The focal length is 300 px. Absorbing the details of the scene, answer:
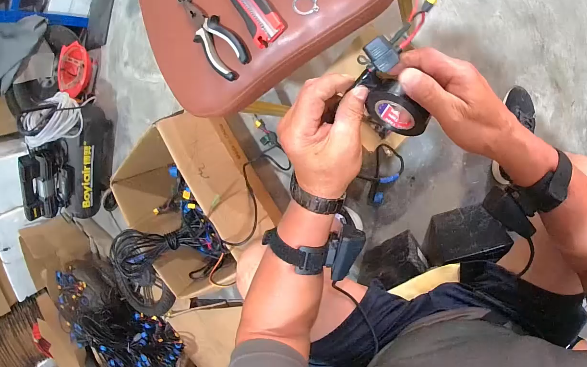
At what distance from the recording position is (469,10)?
572 mm

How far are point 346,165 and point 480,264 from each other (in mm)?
377

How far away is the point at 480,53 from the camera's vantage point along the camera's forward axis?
1.968 ft

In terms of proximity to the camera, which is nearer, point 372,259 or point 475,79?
point 475,79

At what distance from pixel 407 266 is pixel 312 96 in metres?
0.528

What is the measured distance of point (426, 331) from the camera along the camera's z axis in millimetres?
346

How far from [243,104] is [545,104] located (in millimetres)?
764

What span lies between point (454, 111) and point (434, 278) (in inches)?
16.83

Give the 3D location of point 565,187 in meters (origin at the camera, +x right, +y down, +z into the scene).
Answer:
(0.246, 0.011, 0.187)

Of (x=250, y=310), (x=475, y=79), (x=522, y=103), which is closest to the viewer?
(x=475, y=79)

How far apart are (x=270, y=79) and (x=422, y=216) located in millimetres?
604

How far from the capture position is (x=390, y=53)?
242 millimetres

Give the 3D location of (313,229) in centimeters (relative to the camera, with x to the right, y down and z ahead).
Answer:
(2.0, 5.0, 31.5)

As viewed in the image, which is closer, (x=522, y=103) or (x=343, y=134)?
(x=343, y=134)

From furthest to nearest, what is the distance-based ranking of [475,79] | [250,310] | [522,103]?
[522,103] > [250,310] > [475,79]

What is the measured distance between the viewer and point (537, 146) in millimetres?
201

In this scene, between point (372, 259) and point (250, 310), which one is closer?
point (250, 310)

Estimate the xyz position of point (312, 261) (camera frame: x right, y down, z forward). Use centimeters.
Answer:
(1.8, 8.6, 31.9)

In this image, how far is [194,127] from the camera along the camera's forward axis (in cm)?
71.5

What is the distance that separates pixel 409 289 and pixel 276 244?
0.355 m

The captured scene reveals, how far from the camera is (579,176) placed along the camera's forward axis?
7.32 inches

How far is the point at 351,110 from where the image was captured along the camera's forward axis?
26.4 cm

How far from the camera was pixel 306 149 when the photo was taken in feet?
0.835
